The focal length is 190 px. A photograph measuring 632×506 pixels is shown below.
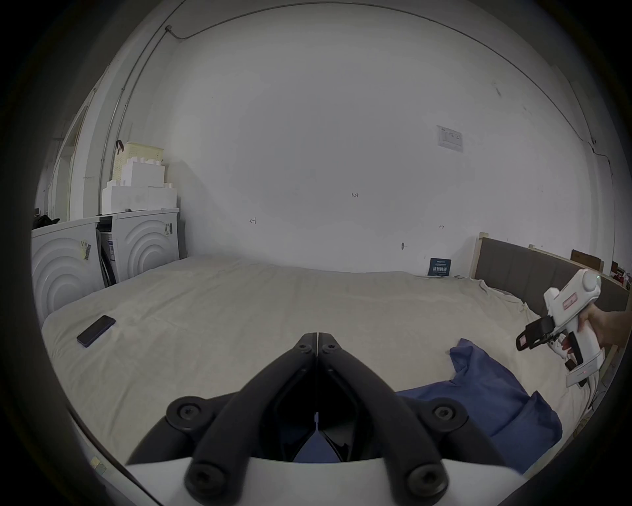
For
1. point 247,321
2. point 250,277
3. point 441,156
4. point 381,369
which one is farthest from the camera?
point 441,156

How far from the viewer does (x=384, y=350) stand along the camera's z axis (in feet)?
1.41

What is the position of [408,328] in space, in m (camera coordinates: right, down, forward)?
(0.296, 0.239, 0.523)

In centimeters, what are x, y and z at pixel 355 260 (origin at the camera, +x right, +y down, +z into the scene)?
(24.9, 4.4, 116.0)

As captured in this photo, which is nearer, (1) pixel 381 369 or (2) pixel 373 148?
(1) pixel 381 369

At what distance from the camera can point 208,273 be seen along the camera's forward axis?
2.799 ft

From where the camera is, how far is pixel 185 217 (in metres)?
1.23

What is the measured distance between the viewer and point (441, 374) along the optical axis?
31.9cm

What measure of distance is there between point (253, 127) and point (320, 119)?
45.8 cm

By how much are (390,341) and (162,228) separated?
4.595 feet

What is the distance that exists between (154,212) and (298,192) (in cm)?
95.5

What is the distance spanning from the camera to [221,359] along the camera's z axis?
1.152 ft

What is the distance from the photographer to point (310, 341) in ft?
0.33

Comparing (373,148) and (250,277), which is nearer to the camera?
(250,277)

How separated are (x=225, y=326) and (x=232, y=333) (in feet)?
0.14

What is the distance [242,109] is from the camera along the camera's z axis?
1016 millimetres

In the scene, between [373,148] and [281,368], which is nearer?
[281,368]

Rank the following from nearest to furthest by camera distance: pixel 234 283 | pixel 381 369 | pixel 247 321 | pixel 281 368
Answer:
pixel 281 368 → pixel 381 369 → pixel 247 321 → pixel 234 283

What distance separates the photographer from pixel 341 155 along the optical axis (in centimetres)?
103.7

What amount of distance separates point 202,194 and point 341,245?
3.541ft

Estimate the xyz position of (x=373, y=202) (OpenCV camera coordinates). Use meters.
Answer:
(0.347, -0.313, 1.078)

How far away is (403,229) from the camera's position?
1090mm

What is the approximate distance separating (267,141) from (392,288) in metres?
1.16
